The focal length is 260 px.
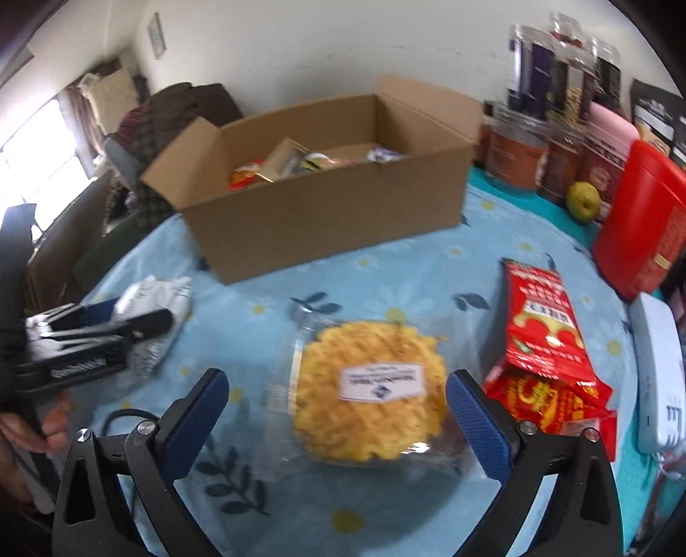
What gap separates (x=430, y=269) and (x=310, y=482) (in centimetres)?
17.3

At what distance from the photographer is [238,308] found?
201 millimetres

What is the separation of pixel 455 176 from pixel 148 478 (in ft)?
0.814

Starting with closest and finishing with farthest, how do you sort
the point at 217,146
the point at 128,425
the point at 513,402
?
the point at 513,402 → the point at 128,425 → the point at 217,146

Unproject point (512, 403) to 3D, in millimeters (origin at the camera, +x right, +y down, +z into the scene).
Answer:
(84, 53, 99)

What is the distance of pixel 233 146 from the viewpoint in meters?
0.320

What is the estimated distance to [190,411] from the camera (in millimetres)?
73

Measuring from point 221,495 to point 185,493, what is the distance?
2.8cm

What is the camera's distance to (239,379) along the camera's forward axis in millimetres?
161

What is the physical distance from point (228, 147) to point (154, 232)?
0.160 metres

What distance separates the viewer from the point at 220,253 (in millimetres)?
193

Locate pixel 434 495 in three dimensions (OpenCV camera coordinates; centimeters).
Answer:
(5.1, 10.8, 10.3)

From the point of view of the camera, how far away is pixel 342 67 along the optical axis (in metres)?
0.493

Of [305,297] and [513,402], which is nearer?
[513,402]

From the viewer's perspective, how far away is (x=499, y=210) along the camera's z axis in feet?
0.802

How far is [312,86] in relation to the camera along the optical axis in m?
0.596

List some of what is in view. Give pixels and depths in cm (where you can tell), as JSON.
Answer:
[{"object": "red snack packet", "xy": [543, 339], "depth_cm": 10.8}, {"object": "red canister", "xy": [643, 214]}, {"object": "yellow-green fruit", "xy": [582, 200]}]

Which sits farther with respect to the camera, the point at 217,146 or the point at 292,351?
the point at 217,146
